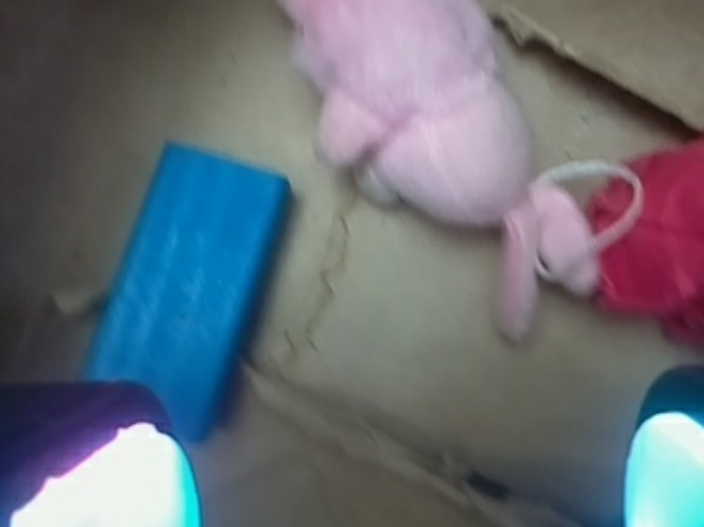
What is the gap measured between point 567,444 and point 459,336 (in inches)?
1.50

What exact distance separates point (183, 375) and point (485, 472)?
0.254 ft

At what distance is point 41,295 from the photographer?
0.163 meters

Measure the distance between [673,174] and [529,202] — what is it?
1.27 inches

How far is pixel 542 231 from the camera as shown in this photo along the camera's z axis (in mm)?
143

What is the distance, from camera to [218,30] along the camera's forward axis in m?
0.166

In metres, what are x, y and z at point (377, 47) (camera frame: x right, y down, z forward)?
(0.005, -0.045, 0.125)

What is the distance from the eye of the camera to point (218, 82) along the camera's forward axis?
6.54 inches

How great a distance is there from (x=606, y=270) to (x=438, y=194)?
0.141ft

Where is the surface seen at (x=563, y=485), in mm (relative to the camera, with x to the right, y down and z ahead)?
(53, 56, 154)

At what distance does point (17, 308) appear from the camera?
16.1 cm

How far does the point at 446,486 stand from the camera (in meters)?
0.157

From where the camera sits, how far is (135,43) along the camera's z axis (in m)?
0.165

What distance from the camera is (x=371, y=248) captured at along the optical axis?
162mm

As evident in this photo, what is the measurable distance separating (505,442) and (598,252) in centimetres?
5.4

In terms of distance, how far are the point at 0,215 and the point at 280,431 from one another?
0.089m

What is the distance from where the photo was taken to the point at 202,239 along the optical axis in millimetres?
146

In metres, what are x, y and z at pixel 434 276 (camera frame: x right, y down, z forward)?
(0.021, 0.004, 0.160)
